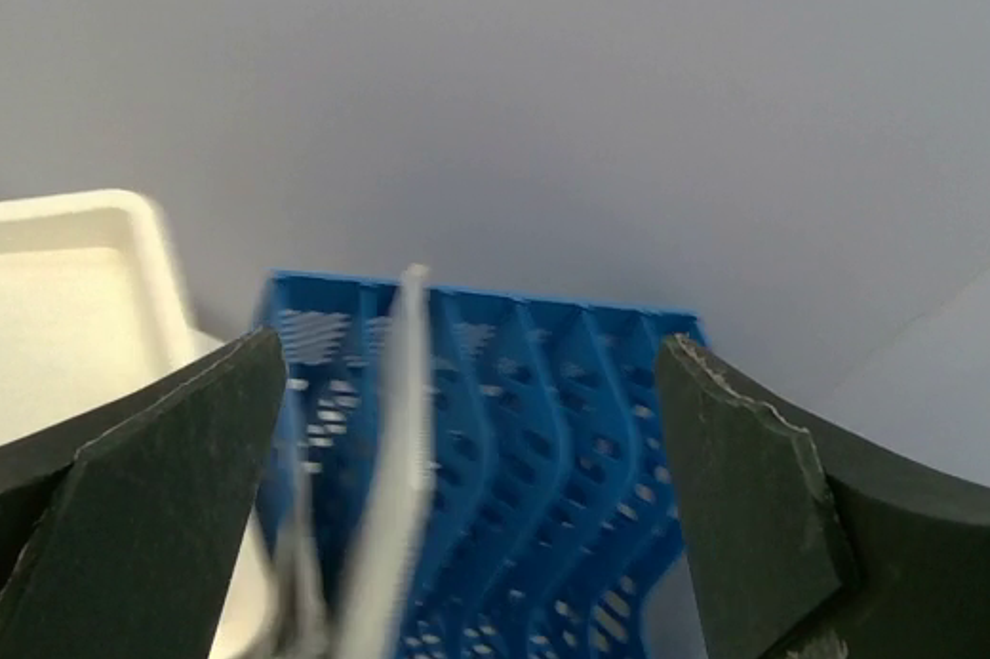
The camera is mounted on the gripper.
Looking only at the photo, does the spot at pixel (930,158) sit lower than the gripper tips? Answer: No.
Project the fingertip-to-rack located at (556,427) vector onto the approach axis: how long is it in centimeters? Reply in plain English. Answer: Only counting the approach direction, the rack located at (556,427) is forward of the fingertip plane by 12.4 cm.
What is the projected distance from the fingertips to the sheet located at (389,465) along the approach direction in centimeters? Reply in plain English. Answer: The gripper's remaining advance to be level with the sheet located at (389,465) is 6.7 cm.
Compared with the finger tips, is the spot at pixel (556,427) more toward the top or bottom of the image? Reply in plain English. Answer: The spot at pixel (556,427) is nearer the bottom of the image than the finger tips.
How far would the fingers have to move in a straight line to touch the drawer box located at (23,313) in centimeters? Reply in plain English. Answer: Straight-line range from the fingertips to the drawer box located at (23,313): 35.7 cm.
